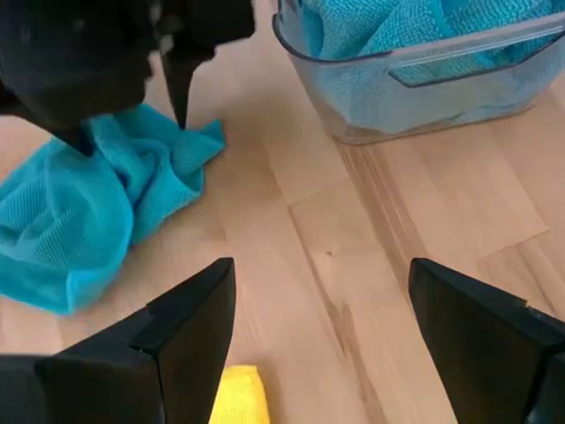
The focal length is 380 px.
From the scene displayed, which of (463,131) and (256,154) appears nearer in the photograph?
(463,131)

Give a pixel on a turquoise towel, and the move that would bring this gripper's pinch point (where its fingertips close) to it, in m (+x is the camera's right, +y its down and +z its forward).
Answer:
(75, 224), offset (-0.148, -0.012, 0.143)

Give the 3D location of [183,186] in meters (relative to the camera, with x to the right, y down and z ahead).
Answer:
(-0.068, -0.017, 0.261)

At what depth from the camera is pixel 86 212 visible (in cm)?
25.0

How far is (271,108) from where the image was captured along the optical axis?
0.283 m

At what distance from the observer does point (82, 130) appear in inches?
10.04

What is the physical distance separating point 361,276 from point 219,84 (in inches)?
7.19

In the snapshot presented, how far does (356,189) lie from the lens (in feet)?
0.827

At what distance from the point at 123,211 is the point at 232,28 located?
0.432 ft

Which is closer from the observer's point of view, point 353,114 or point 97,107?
point 97,107

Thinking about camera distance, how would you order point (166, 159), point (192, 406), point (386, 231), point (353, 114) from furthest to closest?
point (166, 159) > point (386, 231) > point (353, 114) > point (192, 406)

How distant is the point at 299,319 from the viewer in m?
0.238

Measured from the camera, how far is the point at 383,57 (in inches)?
6.27

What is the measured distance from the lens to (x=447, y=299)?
85mm

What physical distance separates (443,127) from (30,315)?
0.322 meters

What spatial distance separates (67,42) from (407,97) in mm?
152

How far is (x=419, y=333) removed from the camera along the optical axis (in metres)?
0.220

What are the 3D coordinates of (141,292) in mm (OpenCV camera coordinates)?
(-99, 57, 268)
